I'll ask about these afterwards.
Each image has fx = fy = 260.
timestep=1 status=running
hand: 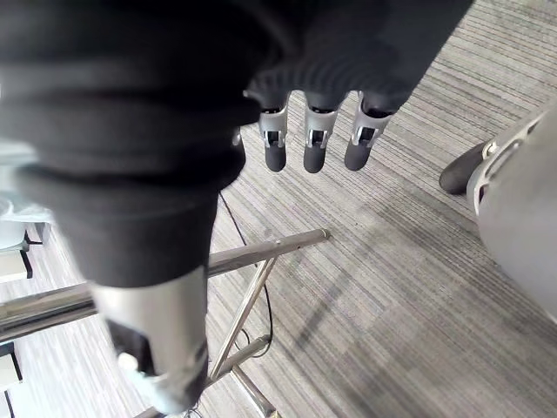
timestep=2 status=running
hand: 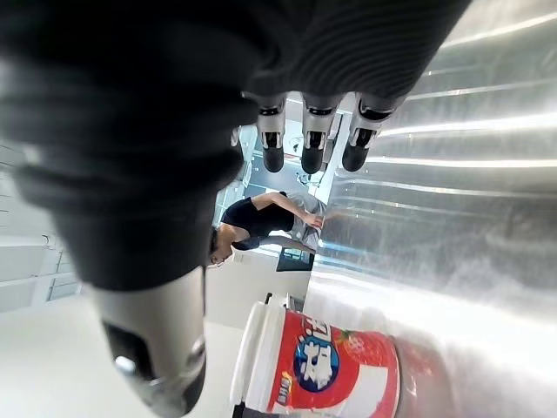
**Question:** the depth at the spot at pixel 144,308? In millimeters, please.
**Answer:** 63 mm

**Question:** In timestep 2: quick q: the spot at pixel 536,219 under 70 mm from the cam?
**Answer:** nope

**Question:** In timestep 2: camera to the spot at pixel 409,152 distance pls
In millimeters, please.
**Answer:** 254 mm

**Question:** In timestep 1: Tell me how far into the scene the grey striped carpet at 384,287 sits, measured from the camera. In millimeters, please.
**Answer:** 597 mm

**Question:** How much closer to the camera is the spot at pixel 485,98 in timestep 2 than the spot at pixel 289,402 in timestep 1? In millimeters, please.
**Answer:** 587 mm

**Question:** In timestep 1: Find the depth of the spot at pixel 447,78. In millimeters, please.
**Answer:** 522 mm

